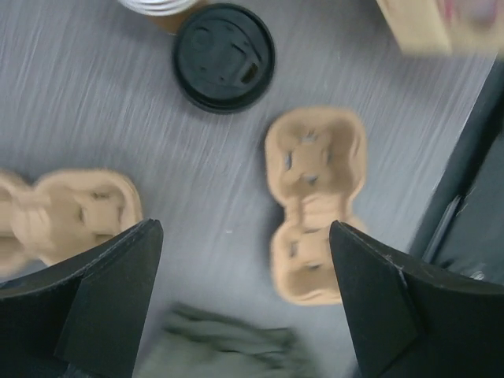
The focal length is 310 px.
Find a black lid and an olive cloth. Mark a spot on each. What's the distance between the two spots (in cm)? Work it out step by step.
Black lid: pixel (224, 49), depth ≈ 24.4 cm
Olive cloth: pixel (201, 344), depth ≈ 36.0 cm
Difference in the image plane ≈ 29.5 cm
Depth difference = 36.0 - 24.4 = 11.6 cm
Distance = √(difference in the image plane² + depth difference²) = √(29.5² + 11.6²) = 31.7 cm
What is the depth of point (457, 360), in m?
0.064
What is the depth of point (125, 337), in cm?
10.7
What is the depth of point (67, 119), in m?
0.351
